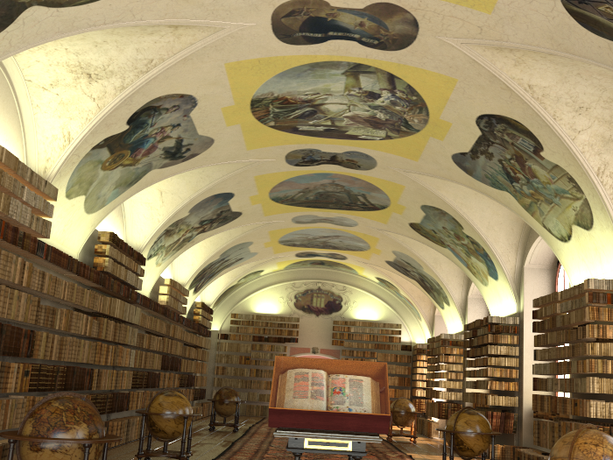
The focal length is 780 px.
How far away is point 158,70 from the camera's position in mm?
13384

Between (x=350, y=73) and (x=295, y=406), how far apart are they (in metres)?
8.26

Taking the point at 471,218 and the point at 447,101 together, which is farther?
the point at 471,218

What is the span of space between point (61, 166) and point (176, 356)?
59.0 feet

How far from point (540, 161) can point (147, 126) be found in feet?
25.6

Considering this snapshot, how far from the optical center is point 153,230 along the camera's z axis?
21869 mm

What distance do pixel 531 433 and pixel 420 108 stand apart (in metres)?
10.2

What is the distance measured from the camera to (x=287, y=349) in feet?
128

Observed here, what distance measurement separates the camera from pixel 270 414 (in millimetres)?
8022

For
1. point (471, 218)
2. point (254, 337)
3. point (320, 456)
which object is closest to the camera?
point (320, 456)

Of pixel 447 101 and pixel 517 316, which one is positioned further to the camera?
pixel 517 316

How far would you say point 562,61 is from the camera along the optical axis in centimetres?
1218

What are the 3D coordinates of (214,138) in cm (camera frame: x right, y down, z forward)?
(-208, -207, 1770)

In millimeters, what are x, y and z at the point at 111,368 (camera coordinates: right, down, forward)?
(-5307, 3767, 21489)

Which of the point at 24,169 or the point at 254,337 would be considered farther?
the point at 254,337

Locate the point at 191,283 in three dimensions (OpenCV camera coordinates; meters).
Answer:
(-4.48, 2.08, 30.52)

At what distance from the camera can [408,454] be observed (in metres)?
20.9

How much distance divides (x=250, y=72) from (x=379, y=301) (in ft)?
85.8

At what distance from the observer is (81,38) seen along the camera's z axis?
1241 cm

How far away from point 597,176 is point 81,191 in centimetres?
1002

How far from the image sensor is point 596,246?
603 inches

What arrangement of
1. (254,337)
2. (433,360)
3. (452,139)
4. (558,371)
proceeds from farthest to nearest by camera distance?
(254,337)
(433,360)
(452,139)
(558,371)

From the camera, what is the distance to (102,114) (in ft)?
45.6
